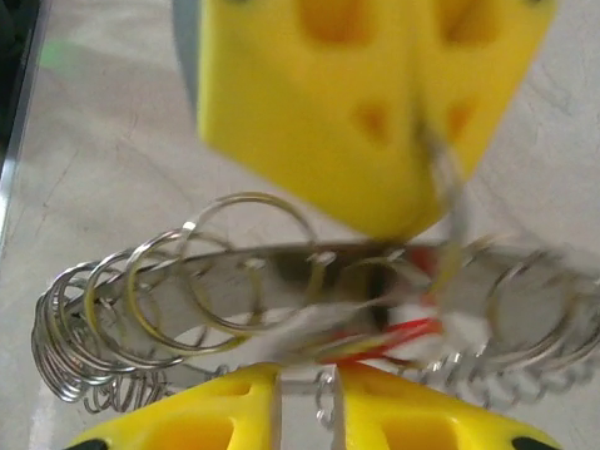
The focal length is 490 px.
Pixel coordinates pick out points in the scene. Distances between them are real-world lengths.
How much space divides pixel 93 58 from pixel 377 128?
42.9 centimetres

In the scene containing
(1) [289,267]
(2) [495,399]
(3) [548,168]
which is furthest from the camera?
(3) [548,168]

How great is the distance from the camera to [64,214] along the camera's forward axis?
346mm

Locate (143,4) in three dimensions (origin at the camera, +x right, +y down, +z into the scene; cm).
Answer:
(-15.1, -21.3, 46.4)

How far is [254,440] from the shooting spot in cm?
6.6

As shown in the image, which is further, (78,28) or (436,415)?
(78,28)

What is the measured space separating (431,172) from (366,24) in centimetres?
2.1

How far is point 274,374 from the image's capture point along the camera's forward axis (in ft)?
0.286

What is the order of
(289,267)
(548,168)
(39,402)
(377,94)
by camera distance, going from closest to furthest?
(377,94)
(289,267)
(39,402)
(548,168)

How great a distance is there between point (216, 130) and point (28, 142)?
0.364 meters

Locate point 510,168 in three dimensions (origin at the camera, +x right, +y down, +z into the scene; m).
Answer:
(0.173, -0.046, 0.401)

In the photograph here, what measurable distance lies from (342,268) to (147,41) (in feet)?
1.383

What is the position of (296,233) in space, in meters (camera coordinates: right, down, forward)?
(-0.003, 0.006, 0.354)

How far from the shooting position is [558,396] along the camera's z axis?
0.312 meters

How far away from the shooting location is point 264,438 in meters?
0.070

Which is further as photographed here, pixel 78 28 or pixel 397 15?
pixel 78 28

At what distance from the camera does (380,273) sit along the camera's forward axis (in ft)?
0.268

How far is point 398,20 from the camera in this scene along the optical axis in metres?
0.061

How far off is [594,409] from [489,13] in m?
0.324

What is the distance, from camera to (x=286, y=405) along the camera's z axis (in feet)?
0.971

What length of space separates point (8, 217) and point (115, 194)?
2.88 inches

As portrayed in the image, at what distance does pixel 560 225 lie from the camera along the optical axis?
37.8 centimetres

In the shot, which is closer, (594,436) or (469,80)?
(469,80)
